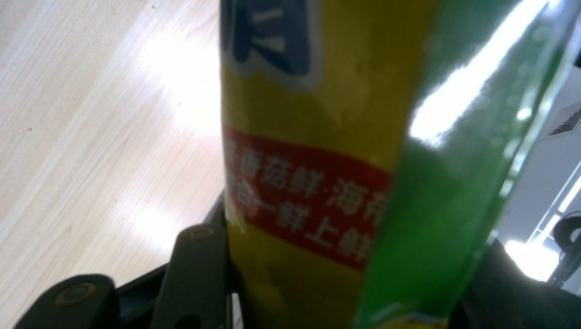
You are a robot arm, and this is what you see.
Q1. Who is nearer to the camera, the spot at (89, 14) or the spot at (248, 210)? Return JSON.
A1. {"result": "spot at (248, 210)"}

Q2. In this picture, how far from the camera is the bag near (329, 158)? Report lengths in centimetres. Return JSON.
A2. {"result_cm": 4.9}

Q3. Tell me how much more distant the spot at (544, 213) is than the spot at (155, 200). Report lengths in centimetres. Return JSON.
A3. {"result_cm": 151.0}

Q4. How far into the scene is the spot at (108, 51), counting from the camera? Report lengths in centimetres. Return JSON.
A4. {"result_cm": 18.6}

